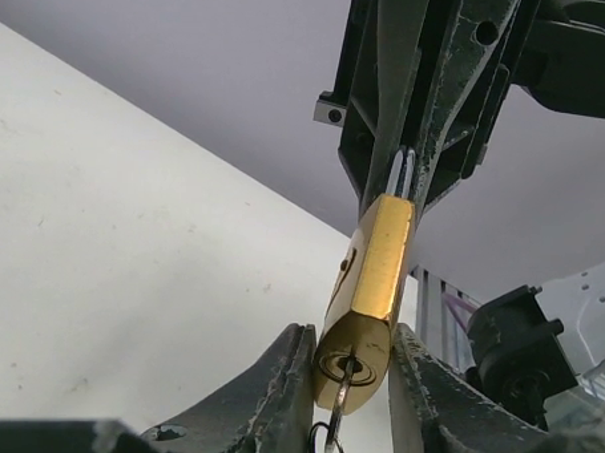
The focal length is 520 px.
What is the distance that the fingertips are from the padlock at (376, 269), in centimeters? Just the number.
3.7
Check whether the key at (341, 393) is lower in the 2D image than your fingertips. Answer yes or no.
Yes.
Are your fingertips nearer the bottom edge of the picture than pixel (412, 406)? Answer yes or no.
No.
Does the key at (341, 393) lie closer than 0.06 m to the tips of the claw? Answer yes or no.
Yes.
